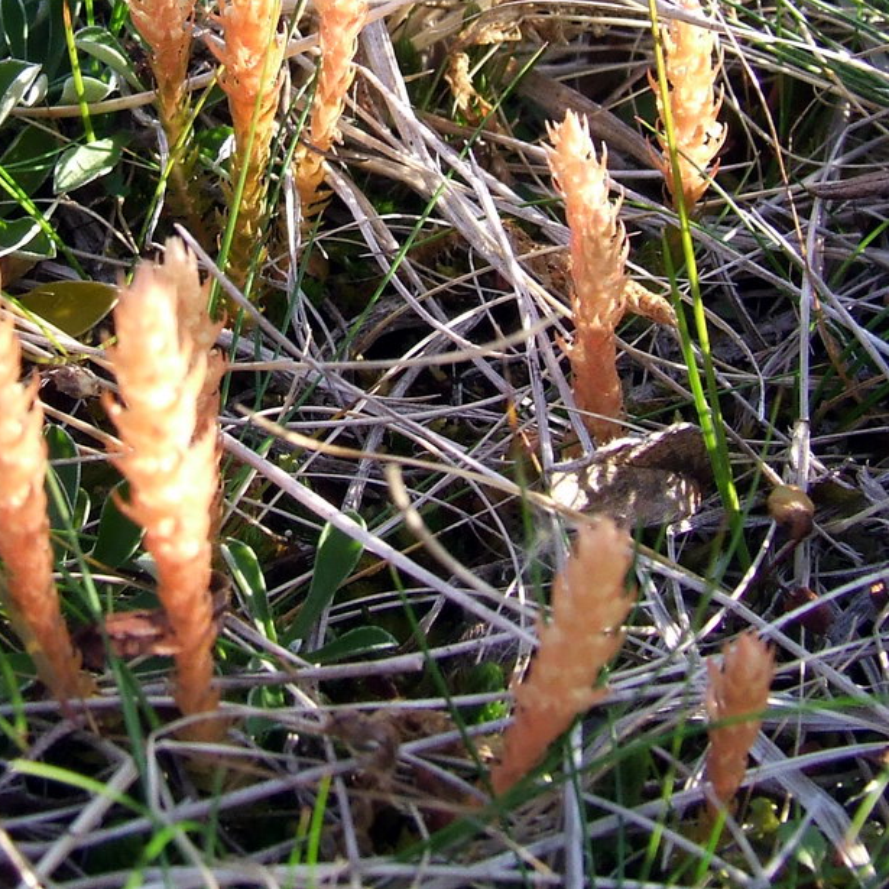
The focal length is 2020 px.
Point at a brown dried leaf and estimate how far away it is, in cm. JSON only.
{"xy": [639, 477], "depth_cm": 21.2}
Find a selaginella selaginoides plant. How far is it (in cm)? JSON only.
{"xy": [174, 460], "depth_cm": 16.5}
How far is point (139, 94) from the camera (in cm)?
23.9
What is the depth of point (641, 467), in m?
0.213
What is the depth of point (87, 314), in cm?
22.7
